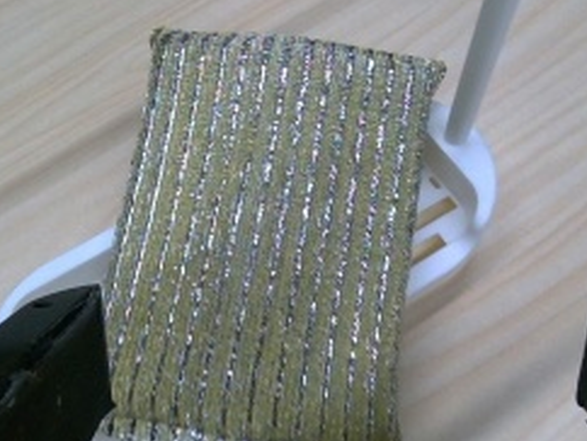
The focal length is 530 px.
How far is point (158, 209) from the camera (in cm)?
15.7
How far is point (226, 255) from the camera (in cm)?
15.2
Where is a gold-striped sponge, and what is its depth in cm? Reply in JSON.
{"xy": [255, 287], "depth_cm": 14.9}
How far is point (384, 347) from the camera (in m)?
0.146
